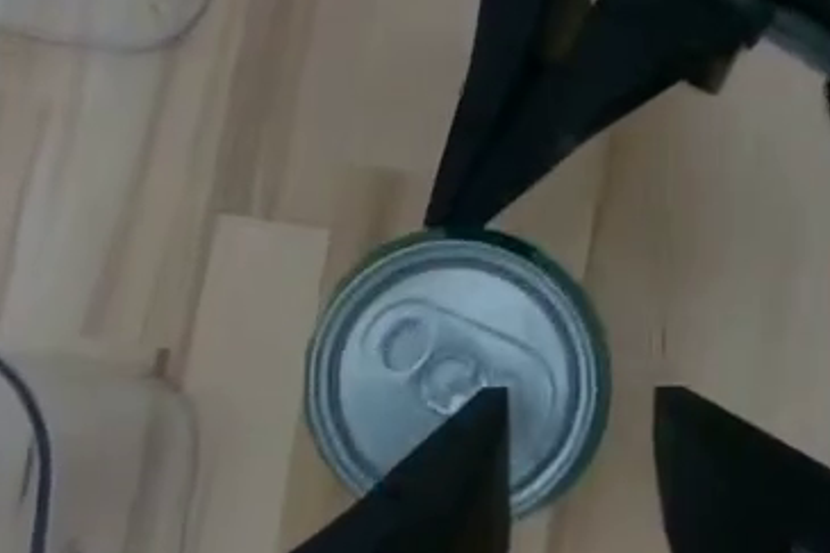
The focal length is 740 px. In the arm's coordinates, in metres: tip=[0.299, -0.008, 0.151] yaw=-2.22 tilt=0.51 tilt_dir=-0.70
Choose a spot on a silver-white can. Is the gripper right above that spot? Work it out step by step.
Silver-white can: pixel (458, 317)
Going straight down, the gripper lands at: (555, 421)
Gap right in the picture ~ -0.019 m
Gap up in the picture ~ 0.020 m
Picture right, in the arm's axes = (cos(yaw), sin(yaw)) = (cos(-2.22), sin(-2.22)) = (-0.605, -0.797)
Picture up, in the arm's axes = (-sin(yaw), cos(yaw)) = (0.797, -0.605)
Move = gap right * picture right + gap up * picture up = -0.019 * (-0.605, -0.797) + 0.020 * (0.797, -0.605) = (0.027, 0.003) m
New position = tip + move = (0.299, -0.008) + (0.027, 0.003) = (0.326, -0.005) m
Length of the move = sqrt(0.027**2 + 0.003**2) = 0.027 m
Lined up (within 0.02 m)? 0.027 >= 0.02, so no
